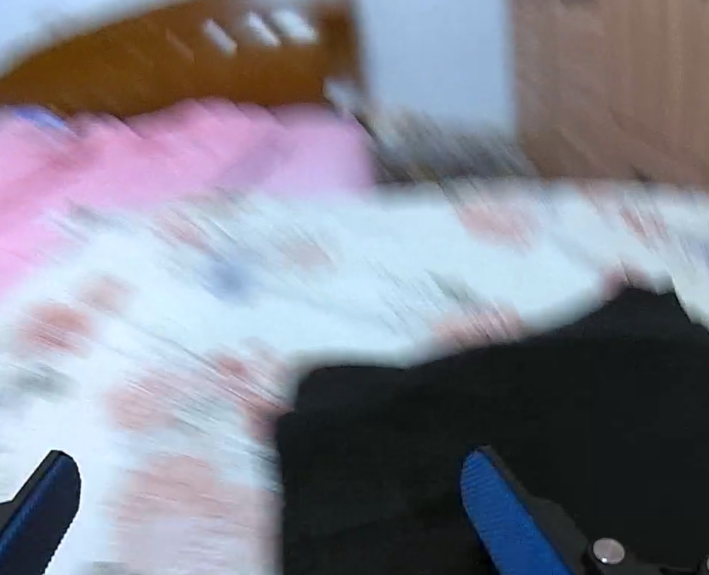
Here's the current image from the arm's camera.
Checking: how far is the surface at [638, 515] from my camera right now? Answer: 14.8 cm
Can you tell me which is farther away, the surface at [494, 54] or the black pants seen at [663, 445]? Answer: The surface at [494, 54]
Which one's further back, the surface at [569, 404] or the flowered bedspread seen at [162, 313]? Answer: The flowered bedspread seen at [162, 313]
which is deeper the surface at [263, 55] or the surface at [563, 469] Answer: The surface at [263, 55]
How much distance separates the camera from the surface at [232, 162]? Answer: 105.1 cm
